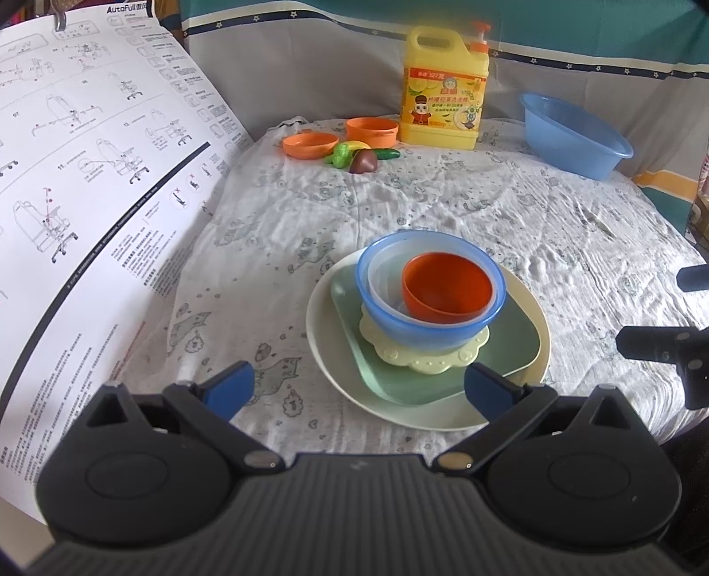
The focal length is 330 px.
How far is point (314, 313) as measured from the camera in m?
0.244

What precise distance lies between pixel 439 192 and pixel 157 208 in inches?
14.57

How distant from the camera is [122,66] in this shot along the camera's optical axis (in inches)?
13.94

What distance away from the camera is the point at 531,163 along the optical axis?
20.68 inches

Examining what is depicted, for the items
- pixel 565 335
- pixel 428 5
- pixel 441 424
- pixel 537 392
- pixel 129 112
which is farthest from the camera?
pixel 428 5

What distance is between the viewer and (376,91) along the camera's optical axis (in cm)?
62.1

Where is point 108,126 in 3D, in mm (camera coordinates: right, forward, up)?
(-334, 310, 213)

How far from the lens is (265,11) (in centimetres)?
50.7

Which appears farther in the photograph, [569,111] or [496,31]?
[569,111]

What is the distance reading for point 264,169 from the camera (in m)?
0.469

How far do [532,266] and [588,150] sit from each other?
35.9cm

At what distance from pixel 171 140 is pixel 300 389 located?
1.402ft

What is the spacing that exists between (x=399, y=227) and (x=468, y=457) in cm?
31.2

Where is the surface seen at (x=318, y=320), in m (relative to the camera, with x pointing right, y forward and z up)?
(-0.029, 0.241, -0.026)

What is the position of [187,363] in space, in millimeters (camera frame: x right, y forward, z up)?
(-129, 222, -61)

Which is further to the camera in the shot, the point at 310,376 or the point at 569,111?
the point at 569,111

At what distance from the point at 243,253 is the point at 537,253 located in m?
0.320

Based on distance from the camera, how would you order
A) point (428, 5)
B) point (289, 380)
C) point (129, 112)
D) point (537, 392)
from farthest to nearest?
1. point (428, 5)
2. point (129, 112)
3. point (289, 380)
4. point (537, 392)

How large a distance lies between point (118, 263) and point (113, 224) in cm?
4.9

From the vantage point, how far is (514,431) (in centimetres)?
7.0

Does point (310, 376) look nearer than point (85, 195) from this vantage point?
Yes

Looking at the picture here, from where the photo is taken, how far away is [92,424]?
0.063 meters

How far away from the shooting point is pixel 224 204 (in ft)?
1.326
